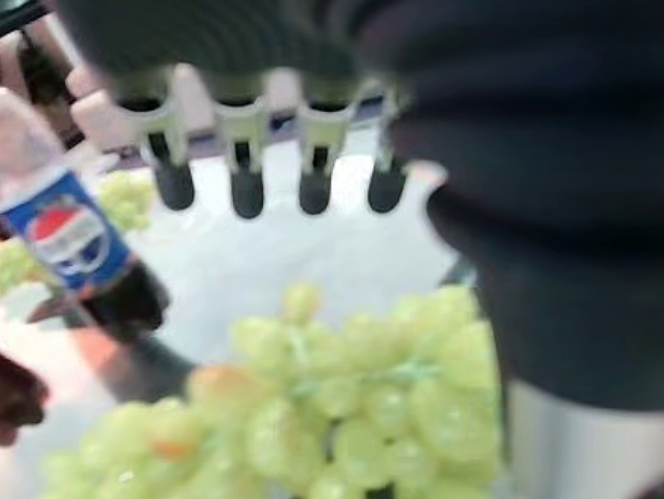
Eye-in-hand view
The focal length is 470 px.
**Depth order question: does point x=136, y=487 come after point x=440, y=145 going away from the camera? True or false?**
True

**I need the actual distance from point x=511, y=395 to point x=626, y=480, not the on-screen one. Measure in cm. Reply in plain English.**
I'd say 1.9 centimetres.

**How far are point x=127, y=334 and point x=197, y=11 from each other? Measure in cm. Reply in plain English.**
Roughly 31.7 centimetres in a straight line.

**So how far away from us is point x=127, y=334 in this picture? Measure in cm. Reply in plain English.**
34.6 centimetres.

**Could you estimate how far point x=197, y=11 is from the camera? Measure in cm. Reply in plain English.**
It's 7.8 centimetres away.

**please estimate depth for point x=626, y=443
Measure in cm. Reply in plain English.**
Point x=626, y=443 sits about 6.7 centimetres away.

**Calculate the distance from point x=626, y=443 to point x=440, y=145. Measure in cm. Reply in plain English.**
The distance is about 4.9 centimetres.

